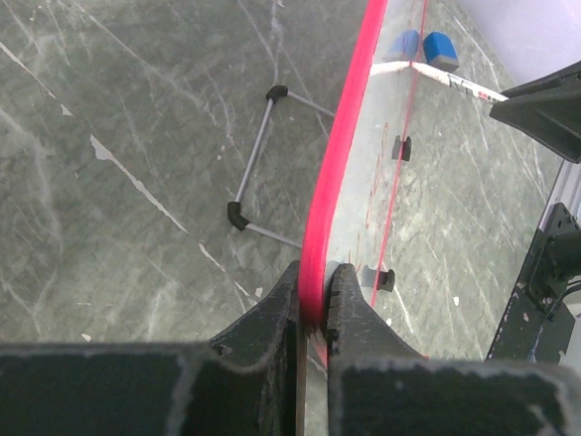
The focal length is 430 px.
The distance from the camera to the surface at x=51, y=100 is three hundred thirty-two millimetres.
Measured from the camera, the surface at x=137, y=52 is three hundred seventy-five millimetres away.
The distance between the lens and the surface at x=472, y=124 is five hundred eighty-seven millimetres.
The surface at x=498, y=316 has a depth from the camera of five hundred one millimetres.
